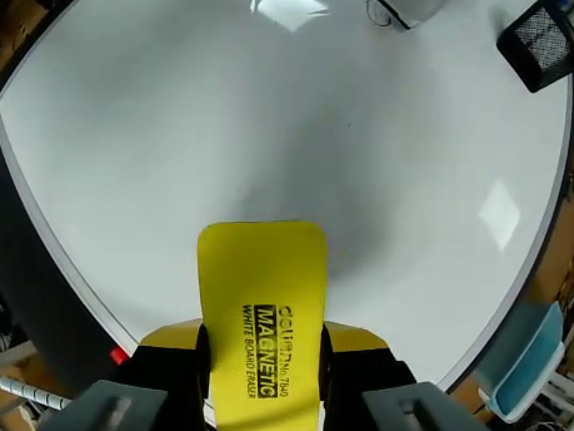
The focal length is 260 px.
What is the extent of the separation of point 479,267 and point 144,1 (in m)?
0.386

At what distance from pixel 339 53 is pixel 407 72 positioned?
56 mm

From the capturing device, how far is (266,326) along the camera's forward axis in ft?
0.297

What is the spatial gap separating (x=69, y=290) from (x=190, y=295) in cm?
11.5

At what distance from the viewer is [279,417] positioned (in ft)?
0.296

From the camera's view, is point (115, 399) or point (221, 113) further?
point (221, 113)

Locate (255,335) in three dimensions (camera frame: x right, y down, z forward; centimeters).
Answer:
(-1.1, 4.4, 9.0)

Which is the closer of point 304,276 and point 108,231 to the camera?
point 304,276

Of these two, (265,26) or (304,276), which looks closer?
(304,276)

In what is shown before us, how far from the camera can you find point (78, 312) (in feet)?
0.511

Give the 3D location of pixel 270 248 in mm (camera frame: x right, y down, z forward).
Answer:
(-6, 11, 90)

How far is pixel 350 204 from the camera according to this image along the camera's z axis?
167 mm

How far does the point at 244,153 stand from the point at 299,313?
11.0 cm

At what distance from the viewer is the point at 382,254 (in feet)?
0.547

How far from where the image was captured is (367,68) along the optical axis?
0.170 metres

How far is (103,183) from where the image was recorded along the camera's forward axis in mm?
160

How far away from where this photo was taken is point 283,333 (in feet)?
0.298

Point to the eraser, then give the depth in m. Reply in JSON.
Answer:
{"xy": [264, 318], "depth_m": 0.090}
